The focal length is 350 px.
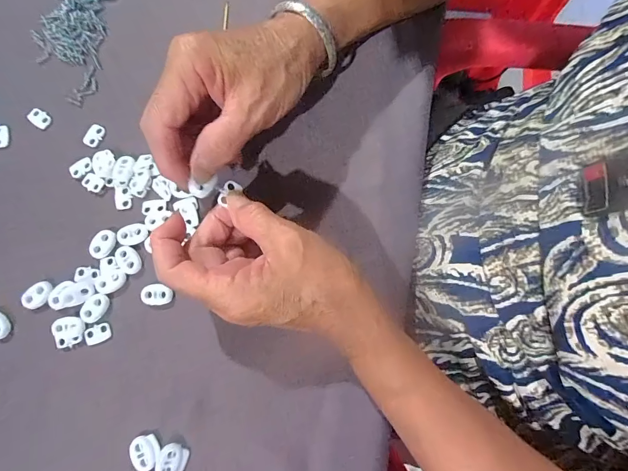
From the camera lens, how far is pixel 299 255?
0.641ft

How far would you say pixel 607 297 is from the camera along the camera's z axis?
6.41 inches

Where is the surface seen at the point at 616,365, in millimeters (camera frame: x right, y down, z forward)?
(137, 59, 160)

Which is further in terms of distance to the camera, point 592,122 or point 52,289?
point 52,289

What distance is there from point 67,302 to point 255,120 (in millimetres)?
190

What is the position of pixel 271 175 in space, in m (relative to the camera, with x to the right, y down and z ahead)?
(-0.033, -0.047, 0.278)

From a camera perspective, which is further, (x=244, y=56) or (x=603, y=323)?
(x=244, y=56)

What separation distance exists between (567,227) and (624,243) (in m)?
0.03

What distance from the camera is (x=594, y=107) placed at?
0.19 m

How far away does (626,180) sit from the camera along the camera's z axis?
163 millimetres

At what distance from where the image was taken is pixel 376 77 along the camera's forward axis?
11.61 inches

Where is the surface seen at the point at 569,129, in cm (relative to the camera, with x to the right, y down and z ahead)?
(14.6, -6.0, 20.2)

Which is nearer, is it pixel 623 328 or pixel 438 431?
pixel 623 328

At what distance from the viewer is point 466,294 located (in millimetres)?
253

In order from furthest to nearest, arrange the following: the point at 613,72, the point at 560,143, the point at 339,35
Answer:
1. the point at 339,35
2. the point at 560,143
3. the point at 613,72

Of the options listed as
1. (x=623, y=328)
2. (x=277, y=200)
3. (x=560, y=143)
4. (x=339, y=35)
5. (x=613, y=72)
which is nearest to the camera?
(x=623, y=328)

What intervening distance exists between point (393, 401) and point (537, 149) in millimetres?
179

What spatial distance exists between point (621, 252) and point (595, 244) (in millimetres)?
12

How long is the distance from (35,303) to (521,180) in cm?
35.0

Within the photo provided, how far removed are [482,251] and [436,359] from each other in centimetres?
10.2

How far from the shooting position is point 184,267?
0.20m

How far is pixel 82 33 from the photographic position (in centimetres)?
30.1

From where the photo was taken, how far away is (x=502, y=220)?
236 millimetres
